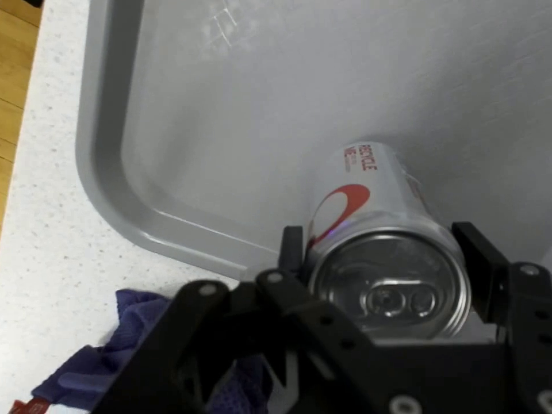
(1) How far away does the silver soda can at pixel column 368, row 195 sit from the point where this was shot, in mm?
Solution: 156 mm.
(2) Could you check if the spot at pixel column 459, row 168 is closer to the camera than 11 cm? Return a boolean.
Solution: False
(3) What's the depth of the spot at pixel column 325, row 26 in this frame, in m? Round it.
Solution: 0.22 m.
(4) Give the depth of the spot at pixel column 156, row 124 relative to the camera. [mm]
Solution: 253 mm.
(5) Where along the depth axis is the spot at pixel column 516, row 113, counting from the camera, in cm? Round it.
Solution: 22 cm.
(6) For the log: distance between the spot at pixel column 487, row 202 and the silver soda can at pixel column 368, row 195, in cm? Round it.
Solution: 12 cm.
